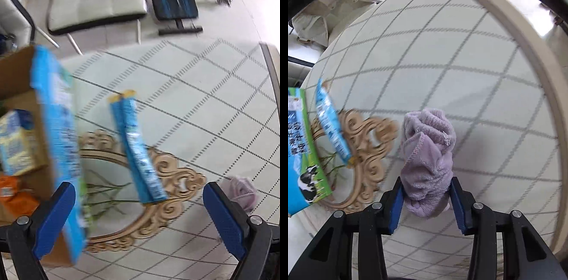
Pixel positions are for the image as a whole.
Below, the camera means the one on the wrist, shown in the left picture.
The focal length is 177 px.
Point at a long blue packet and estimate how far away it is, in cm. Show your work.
Pixel: (137, 151)
Endpoints: (120, 94), (154, 203)
Apparent span = sqrt((154 - 120)^2 + (203 - 94)^2) = 114 px
Real span: about 16.5 cm
Distance from the camera = focal length * real span / apparent span = 177 * 16.5 / 114 = 25.6 cm
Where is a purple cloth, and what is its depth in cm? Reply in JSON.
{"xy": [241, 191], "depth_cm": 24.7}
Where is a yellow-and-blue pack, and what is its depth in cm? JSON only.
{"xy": [17, 142], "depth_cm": 20.3}
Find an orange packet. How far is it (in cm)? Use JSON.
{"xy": [15, 194], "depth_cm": 20.4}
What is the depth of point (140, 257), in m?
0.255
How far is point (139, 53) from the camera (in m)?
0.259
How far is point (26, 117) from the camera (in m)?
0.228
